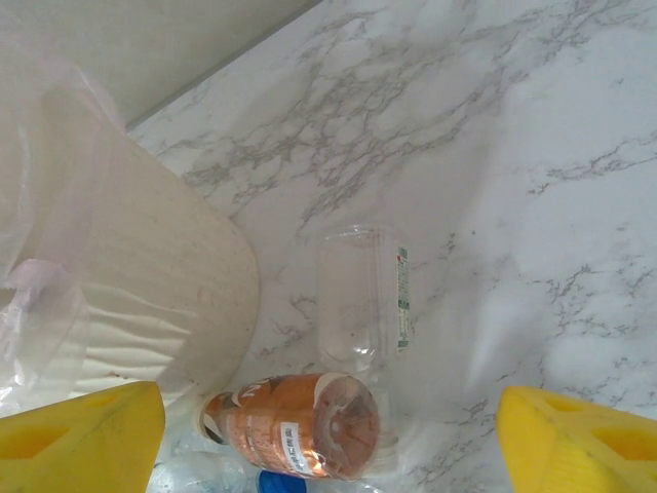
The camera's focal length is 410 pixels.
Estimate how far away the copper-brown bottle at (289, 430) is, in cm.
22.0
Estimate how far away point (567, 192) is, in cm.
29.4
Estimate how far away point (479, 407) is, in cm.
26.9
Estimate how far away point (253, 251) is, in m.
0.388
